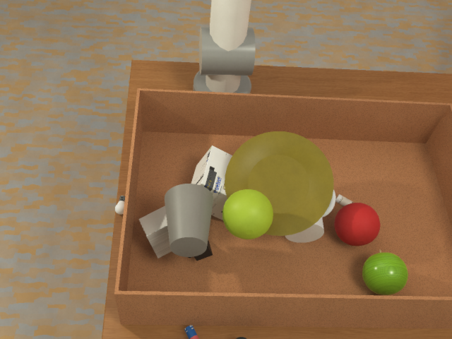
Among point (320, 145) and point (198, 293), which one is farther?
point (320, 145)

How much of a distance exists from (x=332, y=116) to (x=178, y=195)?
38.8 cm

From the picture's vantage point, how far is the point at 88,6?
7.775 ft

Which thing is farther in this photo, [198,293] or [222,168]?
[222,168]

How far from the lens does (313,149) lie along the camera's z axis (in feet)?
3.01

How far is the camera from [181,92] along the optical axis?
0.98 m

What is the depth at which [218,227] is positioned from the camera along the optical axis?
0.96m

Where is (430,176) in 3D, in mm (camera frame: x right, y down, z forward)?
(409, 13, 1068)

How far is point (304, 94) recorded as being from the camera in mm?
1177

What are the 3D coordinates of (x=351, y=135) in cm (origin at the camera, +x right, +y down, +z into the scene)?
(25.7, -7.0, 109.3)

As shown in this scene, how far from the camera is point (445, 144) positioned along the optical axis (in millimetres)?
1036

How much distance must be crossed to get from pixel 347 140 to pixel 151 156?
40.3 centimetres

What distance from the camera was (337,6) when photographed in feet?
8.29

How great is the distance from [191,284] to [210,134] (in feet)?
1.08

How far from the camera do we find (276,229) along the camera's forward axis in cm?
88.1

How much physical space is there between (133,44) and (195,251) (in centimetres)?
161.9

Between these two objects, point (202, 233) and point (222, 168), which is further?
point (222, 168)
